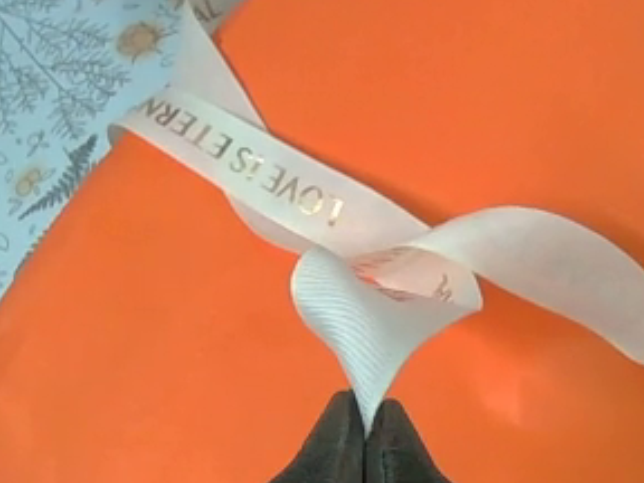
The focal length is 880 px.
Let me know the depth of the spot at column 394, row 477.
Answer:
~10.1 cm
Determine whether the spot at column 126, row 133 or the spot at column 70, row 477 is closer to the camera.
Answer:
the spot at column 70, row 477
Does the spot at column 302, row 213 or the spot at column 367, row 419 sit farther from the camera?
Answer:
the spot at column 302, row 213
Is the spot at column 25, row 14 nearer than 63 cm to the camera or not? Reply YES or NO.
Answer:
YES
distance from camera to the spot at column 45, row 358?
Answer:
~29.2 cm
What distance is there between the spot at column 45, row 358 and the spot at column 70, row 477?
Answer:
~4.3 cm
